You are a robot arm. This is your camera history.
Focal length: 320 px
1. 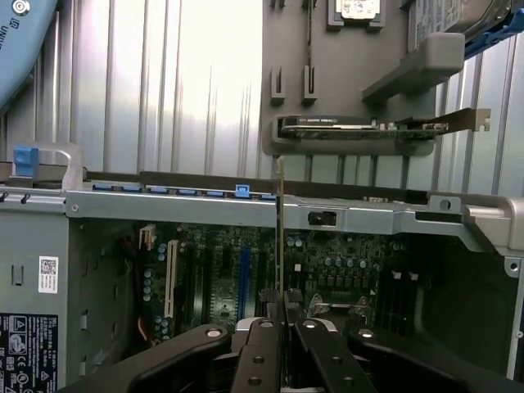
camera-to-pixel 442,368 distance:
8.1 cm
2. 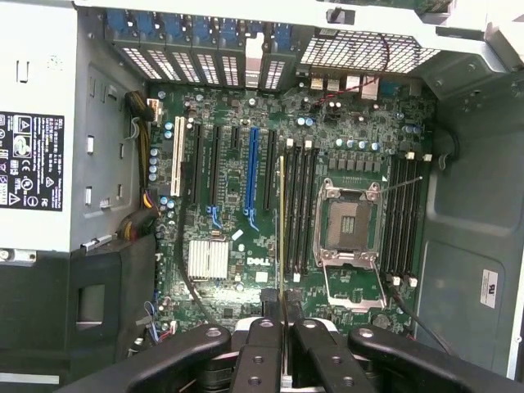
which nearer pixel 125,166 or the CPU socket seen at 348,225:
pixel 125,166
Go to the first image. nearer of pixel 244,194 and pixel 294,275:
pixel 244,194
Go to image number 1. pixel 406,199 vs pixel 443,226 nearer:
pixel 443,226
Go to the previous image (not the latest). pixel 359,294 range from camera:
38.0 cm
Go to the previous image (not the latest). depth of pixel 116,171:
37.6 cm
